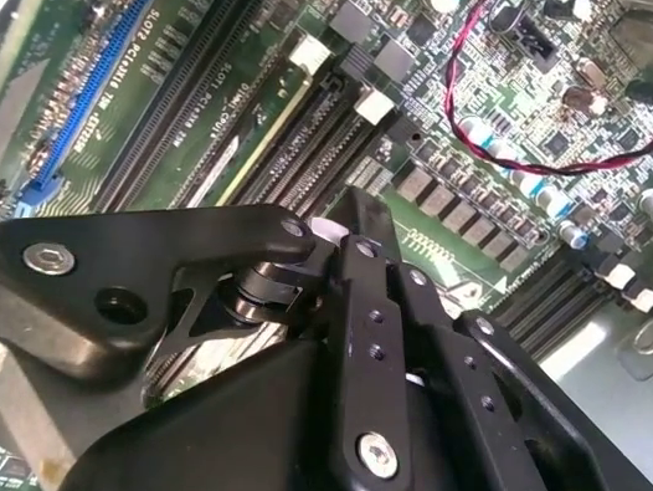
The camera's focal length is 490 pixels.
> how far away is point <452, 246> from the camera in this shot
0.173m.
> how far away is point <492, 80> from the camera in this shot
0.141m.
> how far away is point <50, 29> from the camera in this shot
0.065m.
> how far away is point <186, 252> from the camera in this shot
0.086m.
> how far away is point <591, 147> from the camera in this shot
0.158m.
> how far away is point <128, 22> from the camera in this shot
0.111m.
